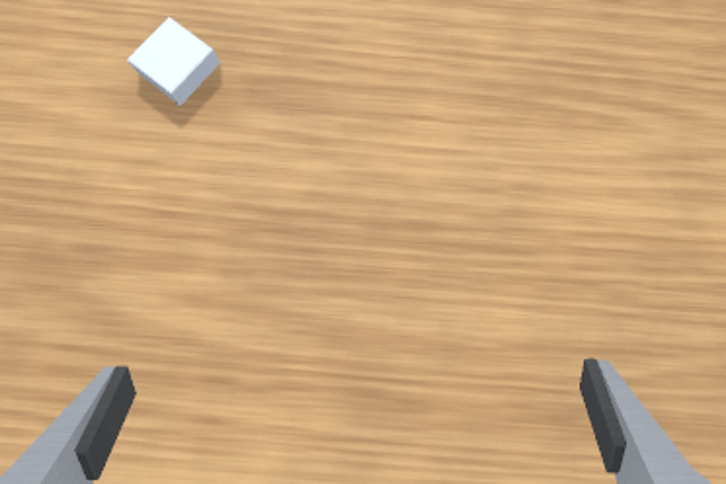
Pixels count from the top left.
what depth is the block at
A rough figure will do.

~35 cm

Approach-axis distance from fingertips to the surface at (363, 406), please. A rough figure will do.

~12 cm

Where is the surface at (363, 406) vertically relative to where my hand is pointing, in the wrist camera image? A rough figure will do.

16 cm down

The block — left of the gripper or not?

yes

